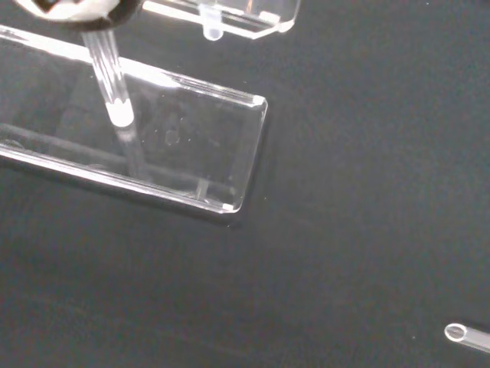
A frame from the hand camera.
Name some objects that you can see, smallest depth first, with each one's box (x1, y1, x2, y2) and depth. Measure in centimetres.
clear test tube: [444, 324, 490, 353], 31.8 cm
clear plastic tray: [0, 26, 267, 213], 34.8 cm

